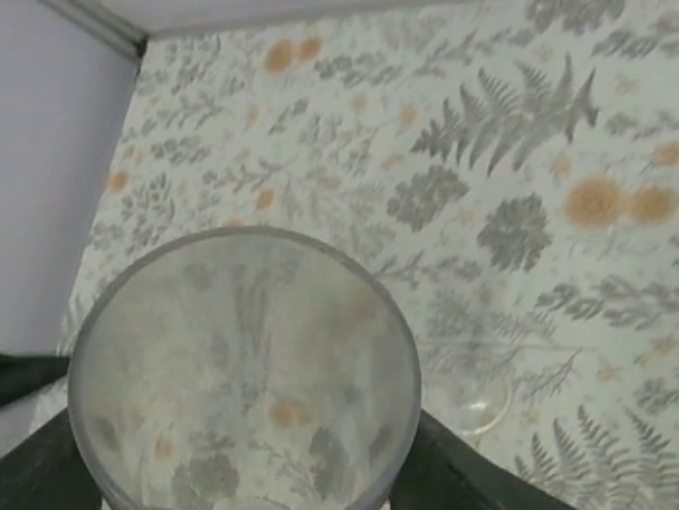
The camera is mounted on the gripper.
Measured from the camera, pixel (487, 101) is 66.3 centimetres away.
Comparing pixel (368, 124) with pixel (99, 162), the object at greater depth is pixel (99, 162).
Pixel (603, 143) and pixel (487, 101) are 10.9 centimetres apart.
The straight-line distance between pixel (618, 480) and pixel (327, 189) is 36.2 centimetres.
